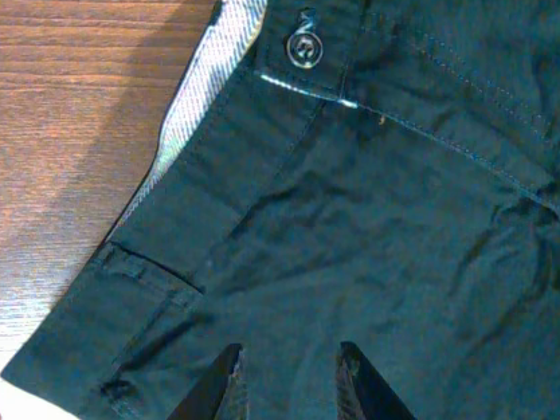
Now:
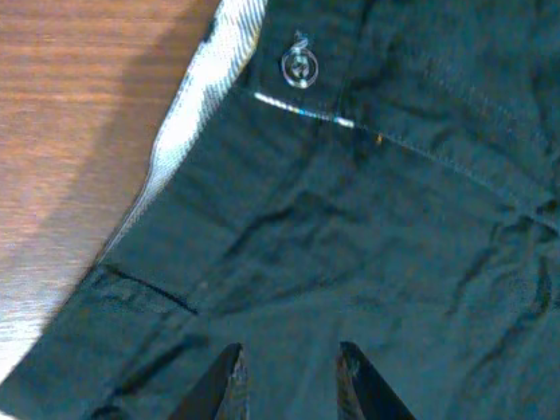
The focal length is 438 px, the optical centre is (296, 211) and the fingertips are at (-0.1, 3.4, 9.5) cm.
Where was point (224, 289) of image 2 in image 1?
[230, 267]
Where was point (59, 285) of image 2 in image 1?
[68, 263]
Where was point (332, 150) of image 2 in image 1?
[336, 131]
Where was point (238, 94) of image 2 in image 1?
[243, 75]
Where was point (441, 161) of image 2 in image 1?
[442, 143]
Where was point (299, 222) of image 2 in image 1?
[303, 202]
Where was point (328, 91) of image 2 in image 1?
[332, 72]
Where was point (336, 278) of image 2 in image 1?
[339, 258]
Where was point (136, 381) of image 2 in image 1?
[143, 357]
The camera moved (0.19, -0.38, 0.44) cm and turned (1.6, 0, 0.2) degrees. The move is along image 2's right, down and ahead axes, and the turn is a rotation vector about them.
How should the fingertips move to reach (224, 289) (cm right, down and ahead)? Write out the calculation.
Same point in image 1: (230, 267)
Lens distortion: small
Without the rotation = (230, 267) rotated by (-1.6, 0, -0.2) degrees = (230, 280)
Shift in y = 280 − 289 = -9 px, too small to triangulate
Depth ≈ 20.4 cm
Right of the camera = (x − centre x) × depth ÷ focal length = (224 − 296) × 20.4 ÷ 438 = -3.4 cm
Down from the camera = (y − centre y) × depth ÷ focal length = (289 − 211) × 20.4 ÷ 438 = 3.6 cm
From the fingertips = (right, down, depth) − fingertips = (-3.4, 3.6, 20.4) − (-0.1, 3.4, 9.5) = (-3.3, 0.2, 10.9) cm
Between the fingers? no
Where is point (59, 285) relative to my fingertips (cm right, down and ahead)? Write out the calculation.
Same point in image 1: (68, 263)
Lens distortion: small
Without the rotation = (68, 263) rotated by (-1.6, 0, -0.2) degrees = (67, 276)
Shift in y = 276 − 285 = -9 px, too small to triangulate
Depth ≈ 21.8 cm
Right of the camera = (x − centre x) × depth ÷ focal length = (59 − 296) × 21.8 ÷ 438 = -11.8 cm
Down from the camera = (y − centre y) × depth ÷ focal length = (285 − 211) × 21.8 ÷ 438 = 3.7 cm
From the fingertips = (right, down, depth) − fingertips = (-11.8, 3.7, 21.8) − (-0.1, 3.4, 9.5) = (-11.7, 0.3, 12.3) cm
Between the fingers? no
